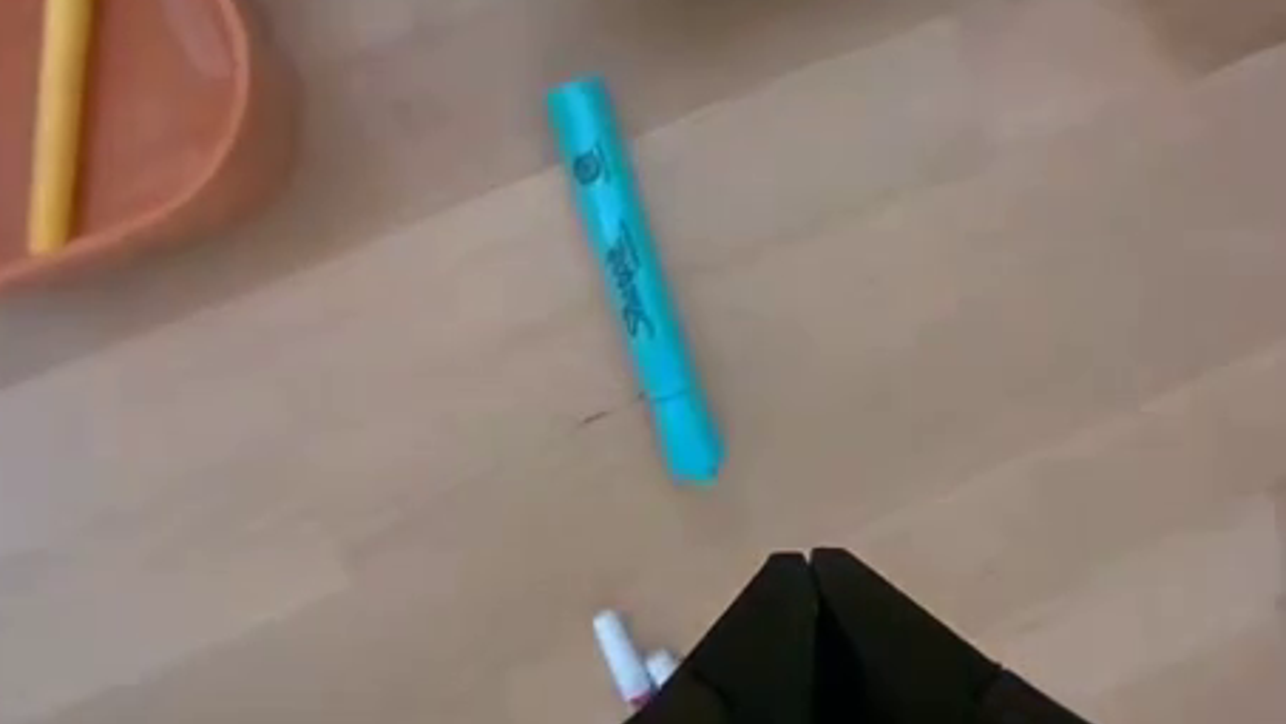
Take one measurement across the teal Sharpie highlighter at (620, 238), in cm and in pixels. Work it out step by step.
Physical span ≈ 12.0 cm
Endpoints: (569, 82), (701, 484)
Apparent span = √((701 - 569)² + (484 - 82)²) = 423 px
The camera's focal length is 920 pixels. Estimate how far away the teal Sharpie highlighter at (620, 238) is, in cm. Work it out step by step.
Depth = focal length · physical span / apparent span = 920 · 12.0 / 423 = 26.1 cm
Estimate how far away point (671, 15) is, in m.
0.27
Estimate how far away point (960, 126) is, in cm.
28.6
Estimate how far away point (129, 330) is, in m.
0.26
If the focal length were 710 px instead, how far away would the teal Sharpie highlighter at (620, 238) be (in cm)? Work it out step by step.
Depth = focal length · physical span / apparent span = 710 · 12.0 / 423 = 20.1 cm
